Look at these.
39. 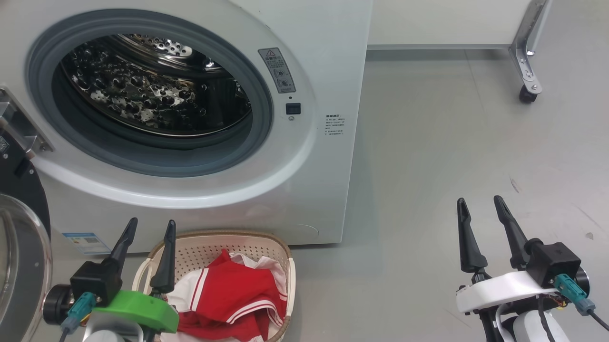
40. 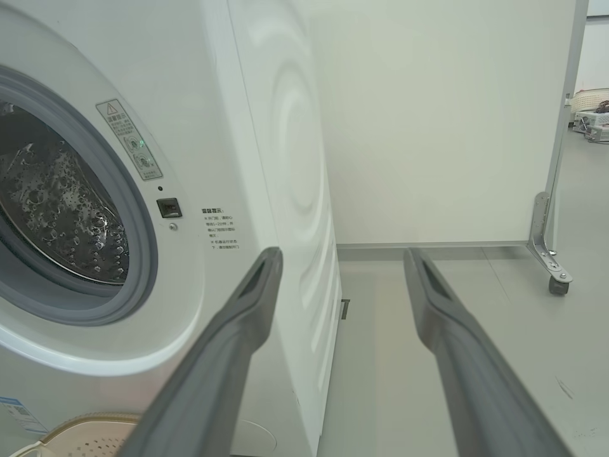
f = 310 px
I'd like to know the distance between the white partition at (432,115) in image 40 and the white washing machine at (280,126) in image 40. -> About 0.592 meters
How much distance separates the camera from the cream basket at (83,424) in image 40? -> About 0.499 meters
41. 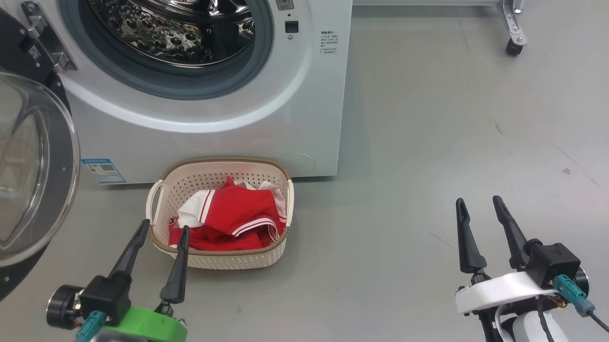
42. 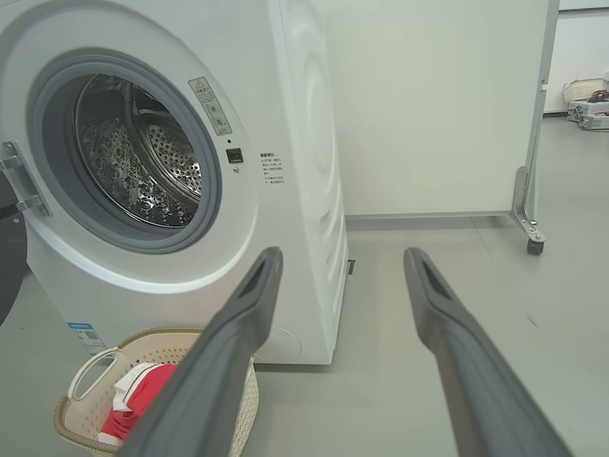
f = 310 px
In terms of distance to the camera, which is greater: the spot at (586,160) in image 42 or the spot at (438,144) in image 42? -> The spot at (586,160) in image 42
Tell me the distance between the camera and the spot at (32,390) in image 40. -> About 0.533 meters
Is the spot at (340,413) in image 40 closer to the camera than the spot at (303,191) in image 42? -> No
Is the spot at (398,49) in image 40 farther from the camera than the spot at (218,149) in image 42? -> Yes
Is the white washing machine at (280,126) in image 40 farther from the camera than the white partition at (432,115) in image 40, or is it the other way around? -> The white partition
